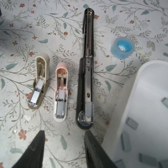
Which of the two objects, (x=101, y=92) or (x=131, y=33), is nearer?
(x=101, y=92)

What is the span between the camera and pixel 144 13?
333 mm

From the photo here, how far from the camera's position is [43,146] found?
8.4cm

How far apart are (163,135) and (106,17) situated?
310mm

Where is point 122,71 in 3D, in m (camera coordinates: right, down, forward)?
(0.092, -0.029, 0.257)

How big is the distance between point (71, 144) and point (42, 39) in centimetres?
25.2

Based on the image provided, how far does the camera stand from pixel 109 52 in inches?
10.54

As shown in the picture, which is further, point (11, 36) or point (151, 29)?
point (151, 29)

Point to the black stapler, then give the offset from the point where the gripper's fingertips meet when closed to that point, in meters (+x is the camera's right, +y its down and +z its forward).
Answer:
(87, 75), offset (0.025, -0.065, 0.112)

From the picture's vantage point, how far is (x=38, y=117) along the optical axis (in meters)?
0.19

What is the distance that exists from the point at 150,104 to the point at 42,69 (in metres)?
0.24

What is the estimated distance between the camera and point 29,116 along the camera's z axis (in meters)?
0.18

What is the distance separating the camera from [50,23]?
0.855 feet

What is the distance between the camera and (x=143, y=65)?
7.51 inches

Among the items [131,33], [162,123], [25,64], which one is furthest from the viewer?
[131,33]

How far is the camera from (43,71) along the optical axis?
0.18 meters

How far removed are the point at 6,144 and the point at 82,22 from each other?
34.0cm

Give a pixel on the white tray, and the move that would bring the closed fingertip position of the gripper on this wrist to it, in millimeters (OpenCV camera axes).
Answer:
(153, 68), offset (151, -77, 120)

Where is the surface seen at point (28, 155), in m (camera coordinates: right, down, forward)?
(-0.037, 0.045, 0.058)
